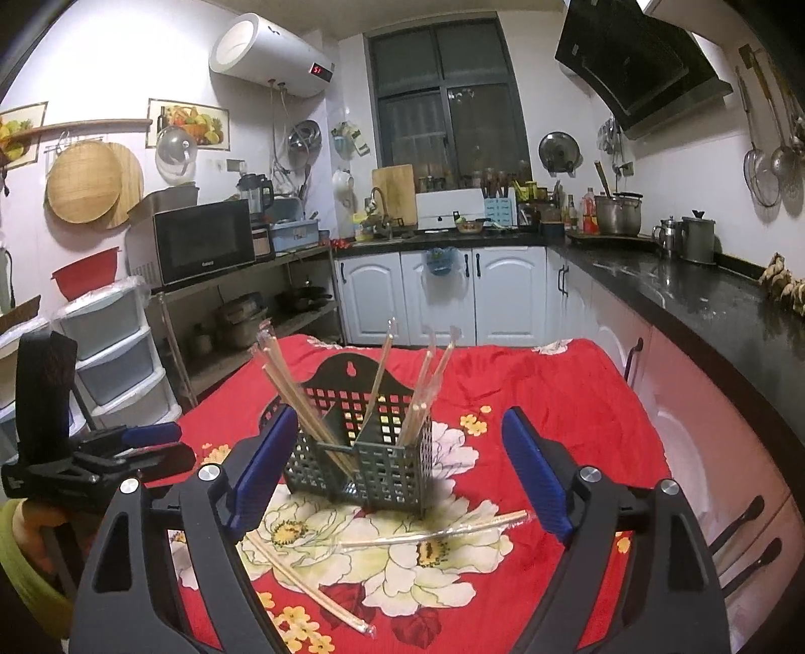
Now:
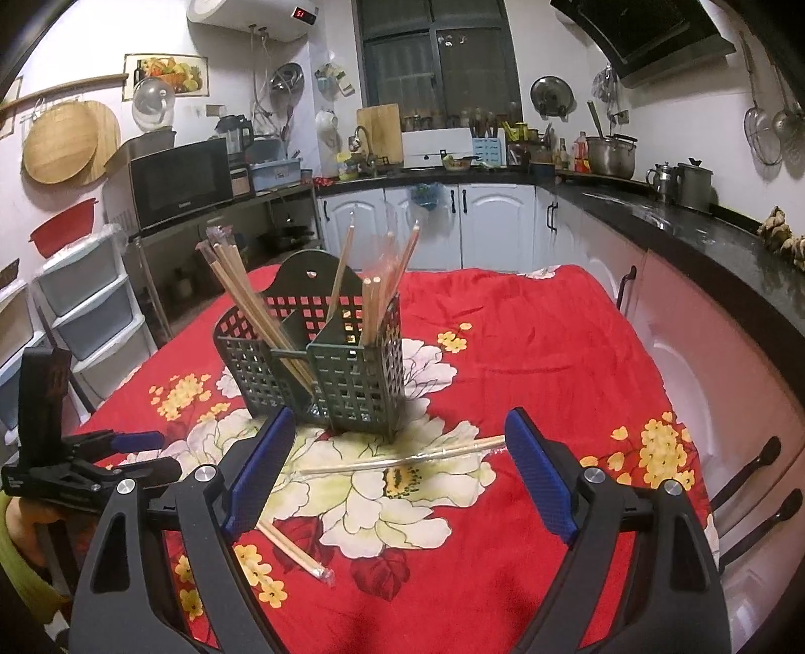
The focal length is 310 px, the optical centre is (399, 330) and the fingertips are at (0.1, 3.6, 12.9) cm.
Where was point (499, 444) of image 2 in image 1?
[516, 519]
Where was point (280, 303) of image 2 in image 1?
[320, 394]
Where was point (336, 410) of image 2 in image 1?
[373, 492]
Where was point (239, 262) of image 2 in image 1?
[280, 356]
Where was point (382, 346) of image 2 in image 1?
[420, 446]
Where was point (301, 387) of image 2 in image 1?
[341, 471]
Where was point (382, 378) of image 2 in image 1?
[418, 471]
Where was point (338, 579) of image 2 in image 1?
[380, 633]
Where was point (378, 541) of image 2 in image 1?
[414, 602]
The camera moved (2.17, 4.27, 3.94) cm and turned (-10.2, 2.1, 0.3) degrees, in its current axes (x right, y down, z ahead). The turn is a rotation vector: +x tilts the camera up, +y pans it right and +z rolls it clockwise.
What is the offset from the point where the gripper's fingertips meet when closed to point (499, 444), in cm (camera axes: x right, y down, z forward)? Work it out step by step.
Match in image 1: (516, 519)
Lens distortion: too large to triangulate
Depth ≈ 25.1 cm
Right of the camera ≈ 8.8 cm
Down from the camera ≈ 10.1 cm
Offset = (right, down, depth) - fingertips = (8.8, 10.1, 25.1) - (0.1, 3.6, 12.9) = (8.7, 6.5, 12.2) cm
Between the fingers? no
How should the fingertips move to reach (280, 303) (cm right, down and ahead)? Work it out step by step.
Match in image 1: (320, 394)
Lens distortion: too large to triangulate
Depth ≈ 31.5 cm
Right of the camera ≈ -12.8 cm
Down from the camera ≈ -2.9 cm
Offset = (right, down, depth) - fingertips = (-12.8, -2.9, 31.5) - (0.1, 3.6, 12.9) = (-12.9, -6.5, 18.6) cm
Between the fingers? no
